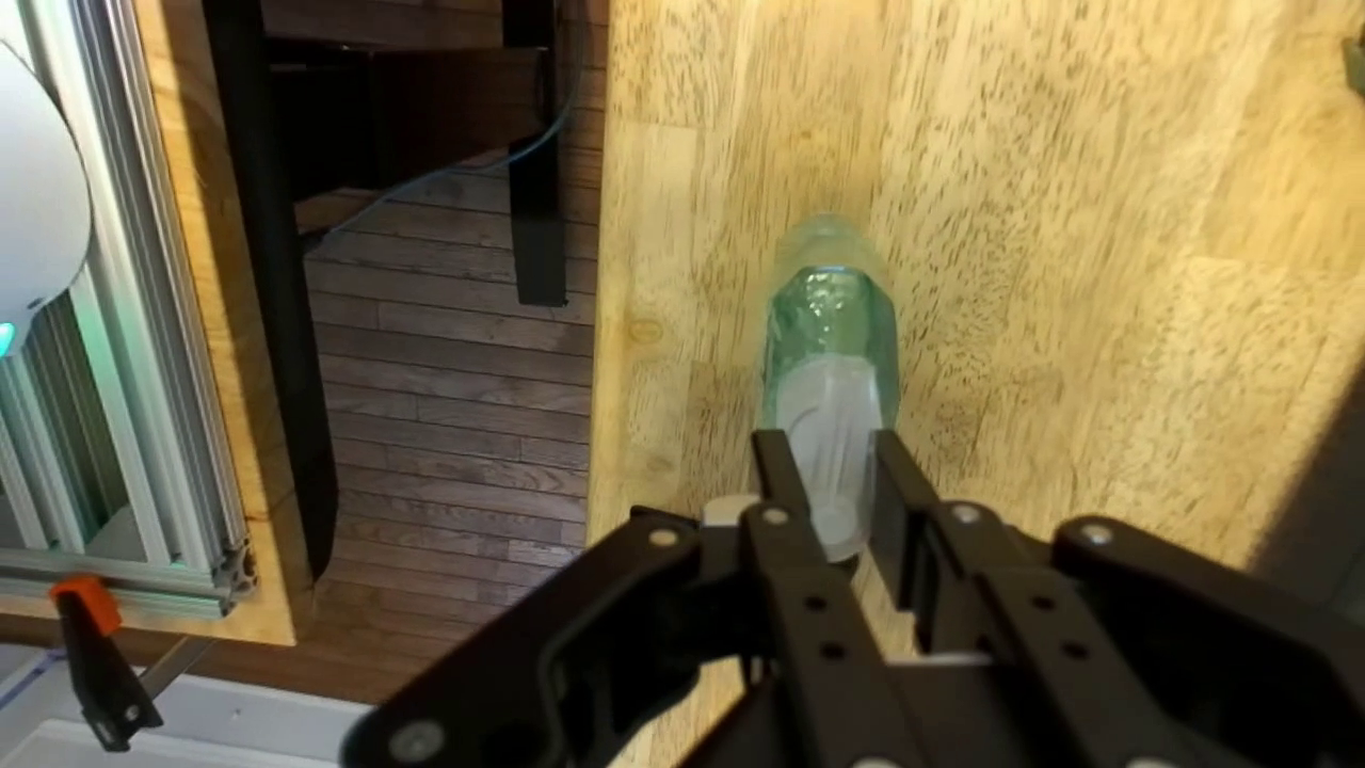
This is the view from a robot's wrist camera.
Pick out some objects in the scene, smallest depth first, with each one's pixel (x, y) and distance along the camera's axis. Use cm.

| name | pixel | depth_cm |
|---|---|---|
| white round device | [46, 214] | 36.1 |
| orange and black clamp | [112, 698] | 44.4 |

